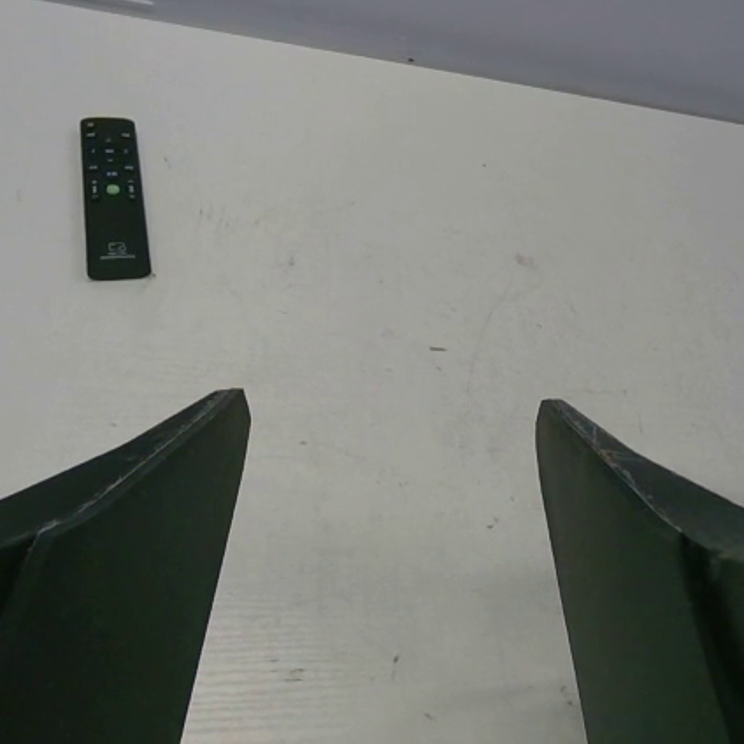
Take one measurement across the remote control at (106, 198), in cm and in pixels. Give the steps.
Physical span ≈ 3.8 cm
Edges: (85, 199), (143, 197)
Span in the image = √((143 − 85)² + (199 − 197)²) = 58 px
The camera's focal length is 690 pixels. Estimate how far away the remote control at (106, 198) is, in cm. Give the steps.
Distance from the camera = focal length × physical span / span in the image = 690 × 3.8 / 58 = 45.2 cm
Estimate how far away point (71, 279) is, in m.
0.450
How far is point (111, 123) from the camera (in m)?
0.528
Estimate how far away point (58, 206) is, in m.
0.482
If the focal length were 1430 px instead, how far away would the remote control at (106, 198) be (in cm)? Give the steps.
Distance from the camera = focal length × physical span / span in the image = 1430 × 3.8 / 58 = 93.7 cm
